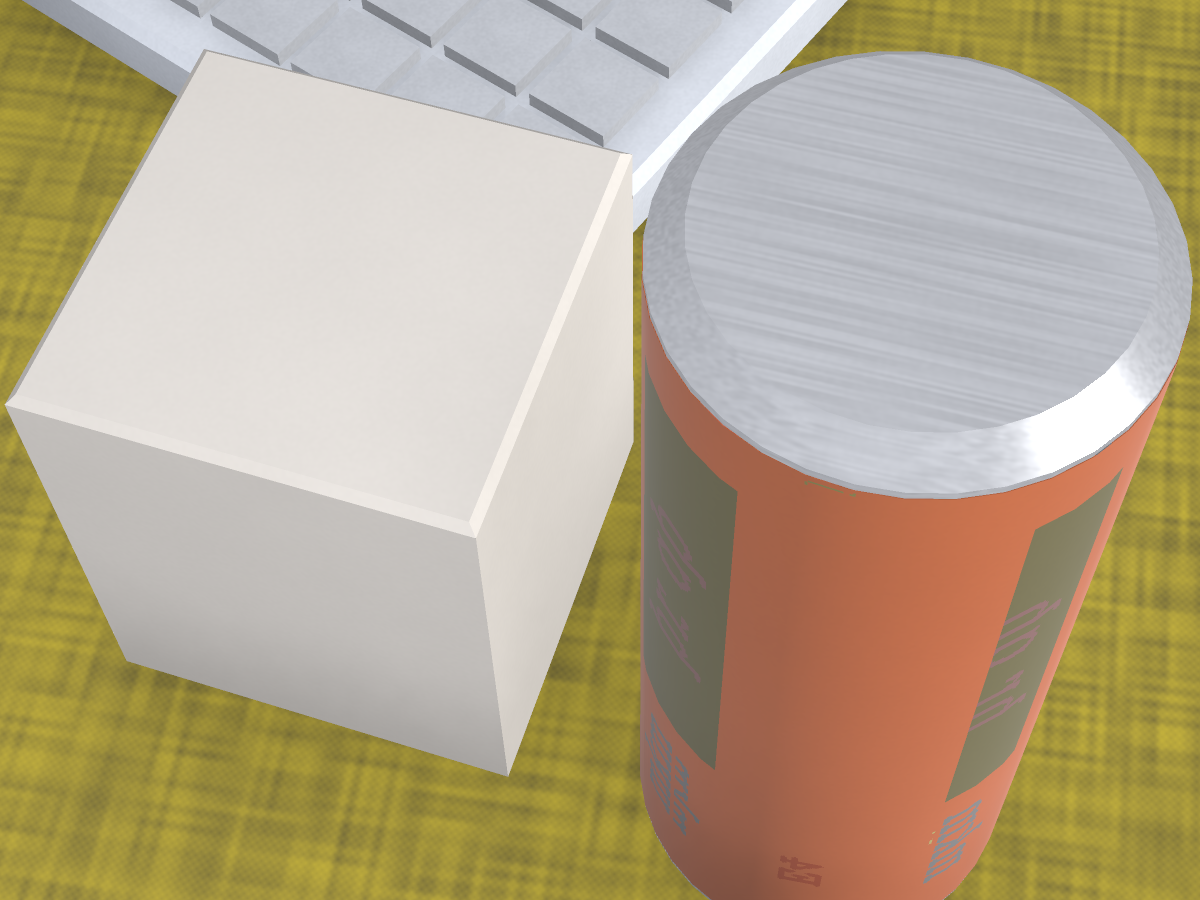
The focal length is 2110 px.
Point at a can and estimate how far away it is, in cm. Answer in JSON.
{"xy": [881, 458], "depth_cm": 19.0}
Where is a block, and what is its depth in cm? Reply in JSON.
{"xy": [344, 403], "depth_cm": 26.1}
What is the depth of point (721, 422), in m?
0.20
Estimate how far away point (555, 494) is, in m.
0.29
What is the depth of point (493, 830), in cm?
31.2
